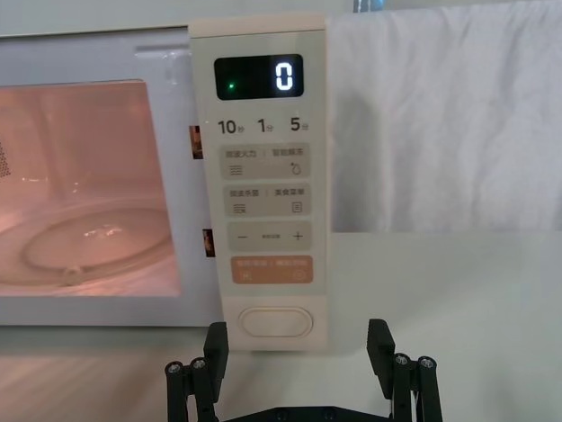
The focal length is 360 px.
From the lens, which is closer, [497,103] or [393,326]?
[393,326]

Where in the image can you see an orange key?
[271, 270]

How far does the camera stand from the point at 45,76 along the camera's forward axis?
0.217 m

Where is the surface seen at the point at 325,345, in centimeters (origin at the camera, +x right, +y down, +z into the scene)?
(3.5, 10.7, 28.2)

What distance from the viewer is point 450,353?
11.52 inches

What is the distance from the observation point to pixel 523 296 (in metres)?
0.360

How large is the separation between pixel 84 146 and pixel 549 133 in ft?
2.315

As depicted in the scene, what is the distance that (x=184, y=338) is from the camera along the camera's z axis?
31.8 cm

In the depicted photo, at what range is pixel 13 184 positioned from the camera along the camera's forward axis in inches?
19.41

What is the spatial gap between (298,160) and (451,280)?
0.267m

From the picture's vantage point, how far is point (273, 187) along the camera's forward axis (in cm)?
23.4

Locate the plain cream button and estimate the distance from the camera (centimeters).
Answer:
(277,322), 27.3 centimeters

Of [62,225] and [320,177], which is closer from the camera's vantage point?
[320,177]

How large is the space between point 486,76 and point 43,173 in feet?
2.197

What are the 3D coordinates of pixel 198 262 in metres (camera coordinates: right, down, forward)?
(-0.060, 0.037, 0.258)

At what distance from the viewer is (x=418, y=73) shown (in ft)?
1.704

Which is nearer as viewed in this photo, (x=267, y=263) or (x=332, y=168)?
(x=267, y=263)

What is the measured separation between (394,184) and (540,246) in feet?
0.712

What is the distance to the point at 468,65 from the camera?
0.507 metres
